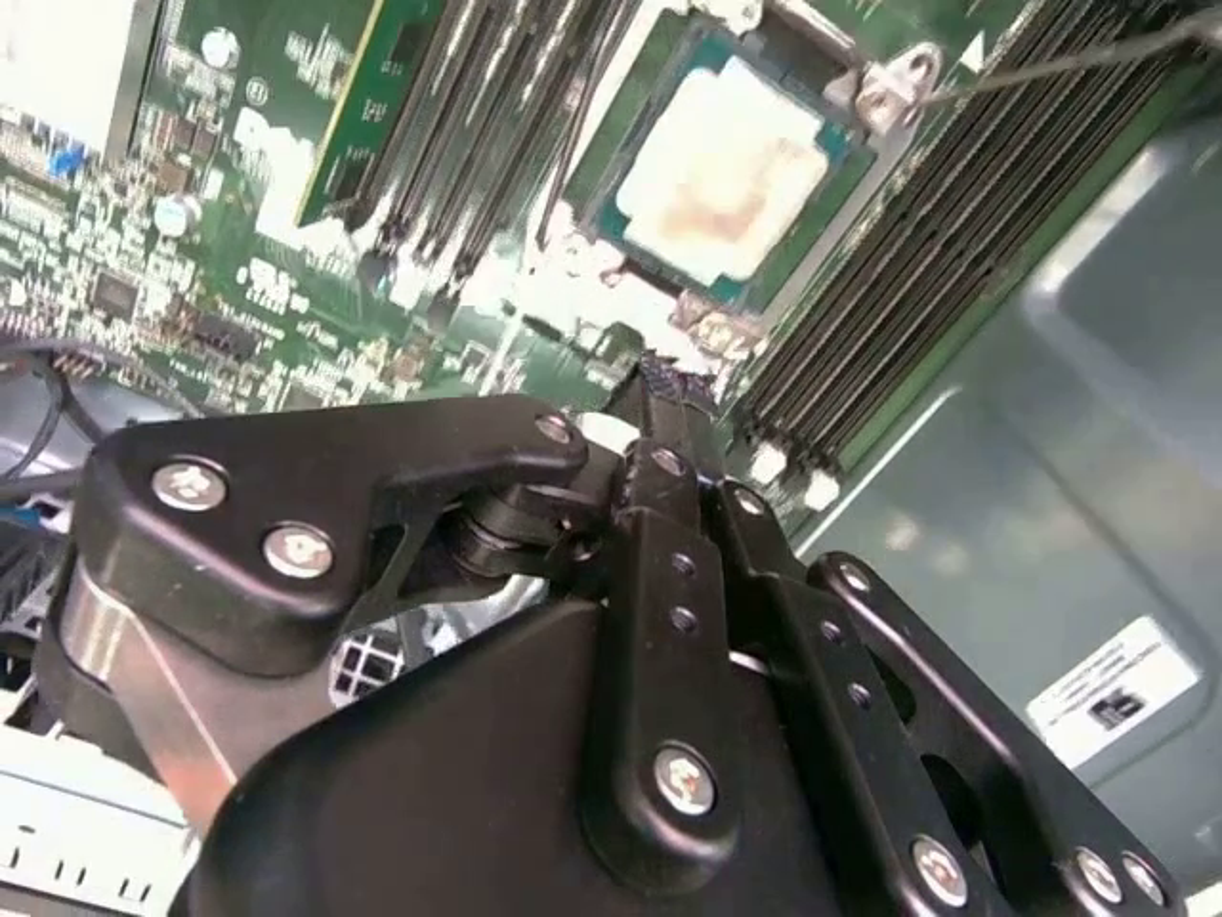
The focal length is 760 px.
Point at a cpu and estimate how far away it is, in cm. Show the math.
Pixel: (736, 163)
Opposite edges: (664, 260), (781, 94)
Size in pixels = √((781 - 664)² + (260 - 94)²) = 203 px
Actual size ≈ 4.8 cm
Distance from the camera = focal length · actual size / size in pixels = 760 · 4.8 / 203 = 18.0 cm
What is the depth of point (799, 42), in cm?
17.8
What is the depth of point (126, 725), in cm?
7.4
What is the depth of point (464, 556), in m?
0.108
